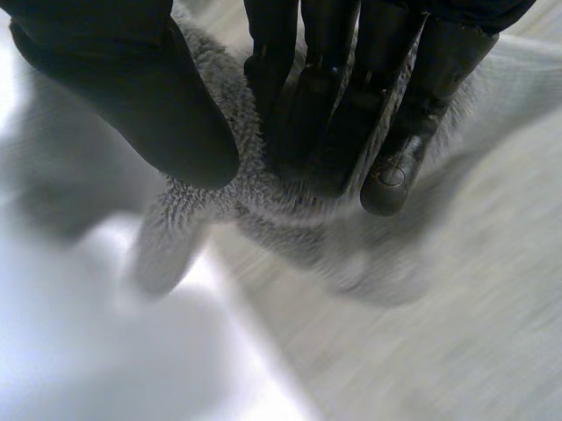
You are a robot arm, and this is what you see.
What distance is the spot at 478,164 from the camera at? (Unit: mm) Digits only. 537
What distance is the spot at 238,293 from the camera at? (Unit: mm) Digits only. 621
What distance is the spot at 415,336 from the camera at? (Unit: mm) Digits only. 533
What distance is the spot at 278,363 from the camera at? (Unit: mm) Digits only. 562
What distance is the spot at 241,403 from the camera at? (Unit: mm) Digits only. 426
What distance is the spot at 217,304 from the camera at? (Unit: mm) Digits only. 536
